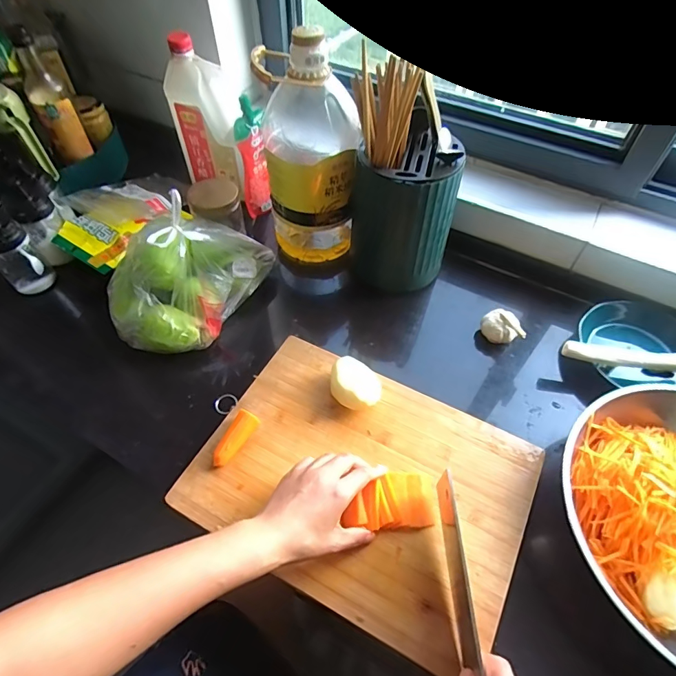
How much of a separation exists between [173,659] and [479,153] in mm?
891

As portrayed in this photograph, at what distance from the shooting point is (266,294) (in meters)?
0.729

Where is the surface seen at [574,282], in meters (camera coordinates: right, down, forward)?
(0.393, -0.092, 0.709)

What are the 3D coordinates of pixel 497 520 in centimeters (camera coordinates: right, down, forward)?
(18.1, 20.6, 48.4)

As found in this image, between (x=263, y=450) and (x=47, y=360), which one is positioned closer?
(x=263, y=450)

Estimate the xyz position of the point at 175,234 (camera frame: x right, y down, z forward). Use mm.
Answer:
(-211, -135, 556)

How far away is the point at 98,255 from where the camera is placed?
2.159 ft

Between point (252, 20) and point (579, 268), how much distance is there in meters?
0.745

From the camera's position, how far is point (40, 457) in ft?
3.208

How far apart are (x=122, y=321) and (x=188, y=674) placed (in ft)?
1.431

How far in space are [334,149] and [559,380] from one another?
476 millimetres

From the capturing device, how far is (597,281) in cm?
68.5

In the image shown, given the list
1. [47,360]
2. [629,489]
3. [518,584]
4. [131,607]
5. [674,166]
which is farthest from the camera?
[47,360]

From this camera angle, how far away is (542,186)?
2.449ft

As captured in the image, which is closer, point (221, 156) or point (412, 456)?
point (412, 456)

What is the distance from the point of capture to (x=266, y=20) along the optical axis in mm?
798

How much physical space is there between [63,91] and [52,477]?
84.0cm

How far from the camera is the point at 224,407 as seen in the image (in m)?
0.570

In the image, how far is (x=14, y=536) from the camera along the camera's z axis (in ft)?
3.223

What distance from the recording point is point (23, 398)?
0.905m

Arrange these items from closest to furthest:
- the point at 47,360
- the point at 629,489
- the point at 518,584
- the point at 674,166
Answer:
the point at 629,489
the point at 518,584
the point at 674,166
the point at 47,360

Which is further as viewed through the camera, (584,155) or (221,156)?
(221,156)

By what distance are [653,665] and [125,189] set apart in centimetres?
99.4
